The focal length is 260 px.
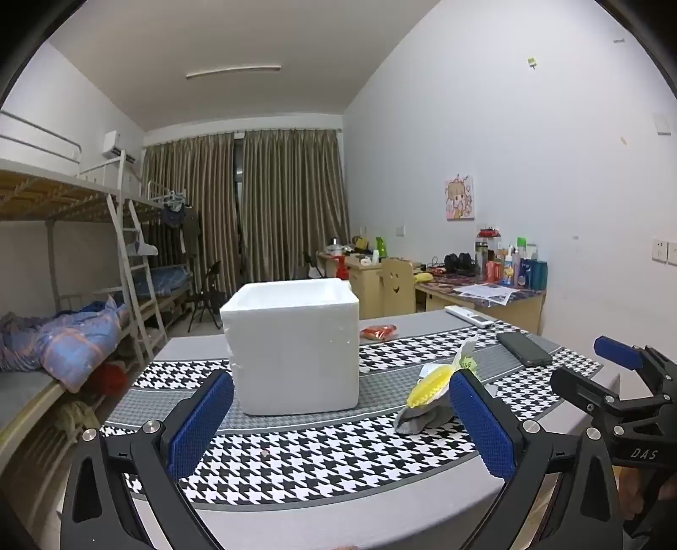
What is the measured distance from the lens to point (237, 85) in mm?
2411

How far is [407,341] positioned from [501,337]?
23.3 centimetres

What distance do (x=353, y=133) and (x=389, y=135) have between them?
126.3 cm

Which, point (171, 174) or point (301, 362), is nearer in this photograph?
point (301, 362)

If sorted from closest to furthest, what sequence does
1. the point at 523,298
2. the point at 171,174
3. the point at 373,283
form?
the point at 523,298
the point at 373,283
the point at 171,174

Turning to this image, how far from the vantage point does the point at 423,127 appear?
71.69 inches

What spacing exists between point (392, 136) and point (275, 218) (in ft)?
7.002

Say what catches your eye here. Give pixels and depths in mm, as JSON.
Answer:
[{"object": "yellow scrubber", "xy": [427, 386], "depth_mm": 272}, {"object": "white remote", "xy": [466, 316], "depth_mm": 679}, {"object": "houndstooth table cloth", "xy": [317, 456], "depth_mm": 260}, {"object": "black phone", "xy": [525, 348], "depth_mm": 451}, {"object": "red packet", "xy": [378, 331], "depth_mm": 597}, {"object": "white foam box", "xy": [293, 344], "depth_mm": 313}]

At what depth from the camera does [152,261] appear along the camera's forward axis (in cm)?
326.2

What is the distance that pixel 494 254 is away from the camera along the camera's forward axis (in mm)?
1291

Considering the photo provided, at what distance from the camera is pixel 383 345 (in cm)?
56.3

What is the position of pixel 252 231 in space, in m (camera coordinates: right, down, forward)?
(-1.328, -0.952, 3.680)

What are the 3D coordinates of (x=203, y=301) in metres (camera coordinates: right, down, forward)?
(-1.737, 0.091, 2.984)

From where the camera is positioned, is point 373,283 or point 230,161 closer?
point 373,283

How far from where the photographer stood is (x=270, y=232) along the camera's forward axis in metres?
3.749

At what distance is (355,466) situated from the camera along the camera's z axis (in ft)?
0.800

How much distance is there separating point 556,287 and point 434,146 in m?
1.426

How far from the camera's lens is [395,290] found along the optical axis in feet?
4.826
